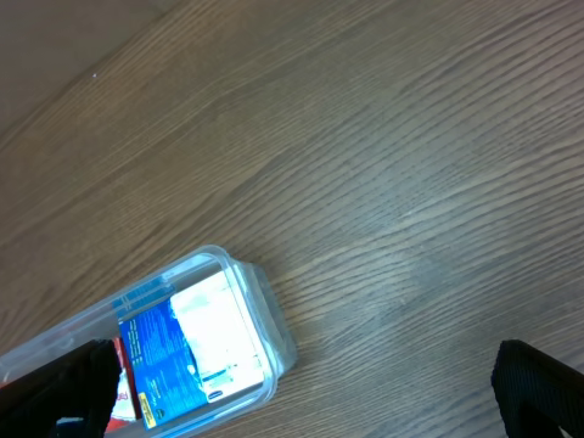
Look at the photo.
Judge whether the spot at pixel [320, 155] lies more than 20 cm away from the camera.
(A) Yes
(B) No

(A) Yes

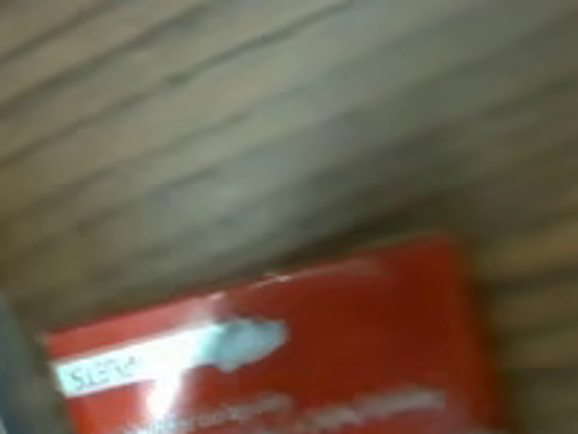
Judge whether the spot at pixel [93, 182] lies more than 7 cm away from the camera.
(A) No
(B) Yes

(B) Yes

